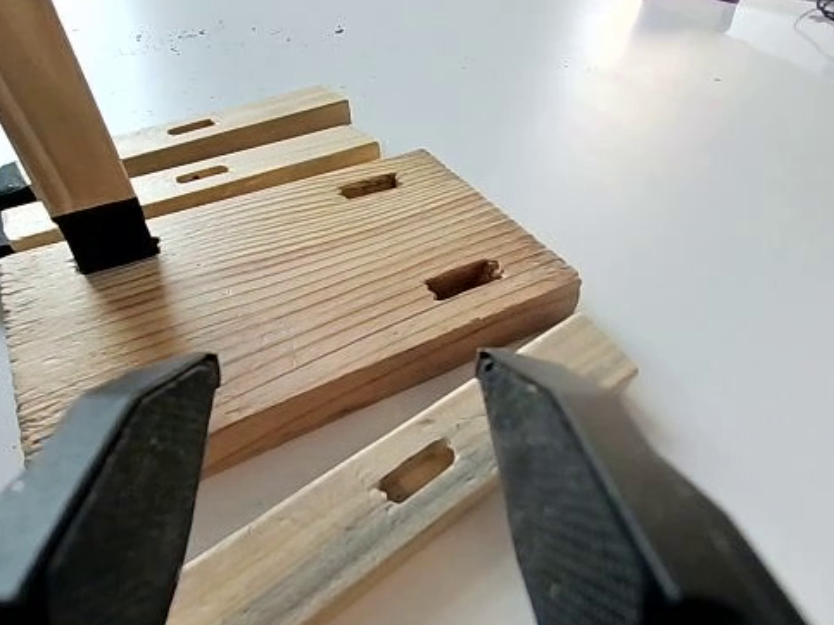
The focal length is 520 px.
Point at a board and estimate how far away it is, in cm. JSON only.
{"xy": [292, 287], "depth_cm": 20.9}
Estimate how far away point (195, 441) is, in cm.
9.2
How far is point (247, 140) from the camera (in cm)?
31.4
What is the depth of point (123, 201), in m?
0.206
